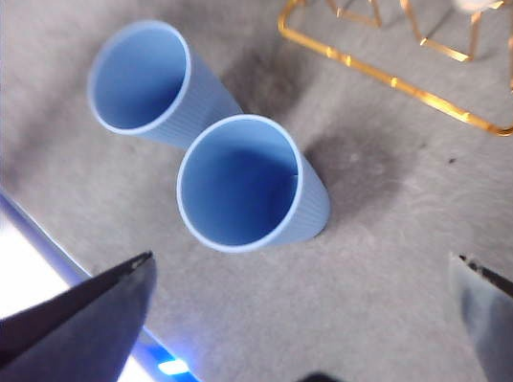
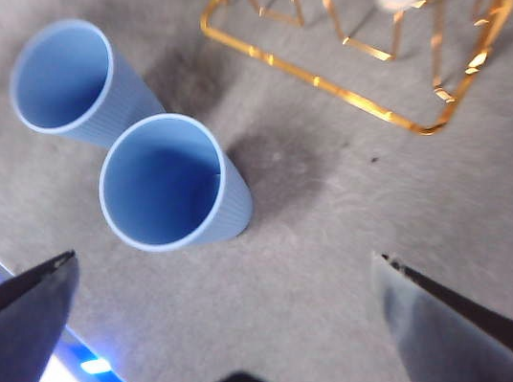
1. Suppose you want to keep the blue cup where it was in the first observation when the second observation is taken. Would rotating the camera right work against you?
yes
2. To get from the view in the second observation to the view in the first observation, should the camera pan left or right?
left
